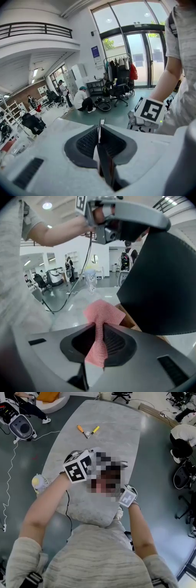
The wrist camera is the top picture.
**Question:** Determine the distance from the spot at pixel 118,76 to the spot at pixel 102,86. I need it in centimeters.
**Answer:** around 92.0 centimeters

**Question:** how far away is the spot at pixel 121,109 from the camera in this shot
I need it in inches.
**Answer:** around 63.7 inches

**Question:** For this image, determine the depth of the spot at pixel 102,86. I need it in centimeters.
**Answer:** around 262.1 centimeters

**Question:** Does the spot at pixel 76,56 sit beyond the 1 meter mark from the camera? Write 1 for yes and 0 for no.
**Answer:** 1

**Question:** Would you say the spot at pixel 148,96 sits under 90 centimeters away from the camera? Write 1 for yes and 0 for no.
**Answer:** 0

